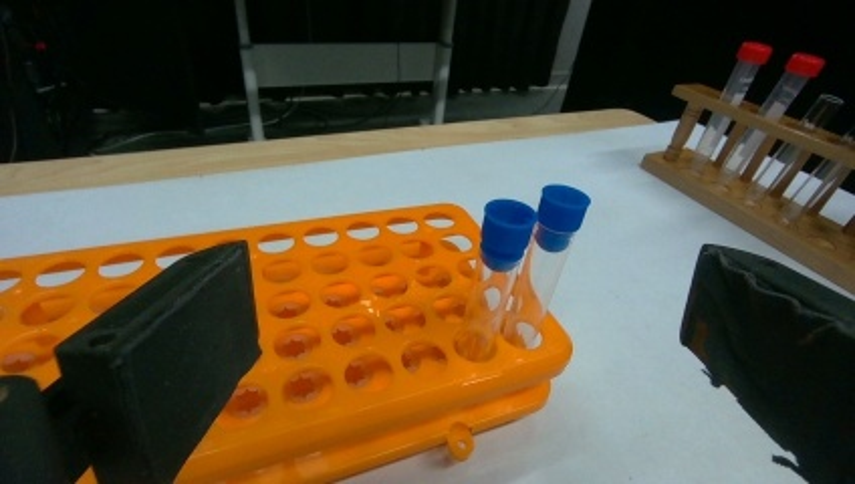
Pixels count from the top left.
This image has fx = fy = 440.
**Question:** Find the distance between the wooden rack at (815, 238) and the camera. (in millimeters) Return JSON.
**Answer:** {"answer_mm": 346}

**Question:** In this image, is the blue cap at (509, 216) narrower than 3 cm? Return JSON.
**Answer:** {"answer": true}

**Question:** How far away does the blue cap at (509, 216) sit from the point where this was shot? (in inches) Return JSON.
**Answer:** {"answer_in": 5.5}

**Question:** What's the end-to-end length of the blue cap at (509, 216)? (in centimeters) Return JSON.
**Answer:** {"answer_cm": 2.3}

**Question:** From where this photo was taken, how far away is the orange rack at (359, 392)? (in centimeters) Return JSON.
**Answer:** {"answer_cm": 15.9}

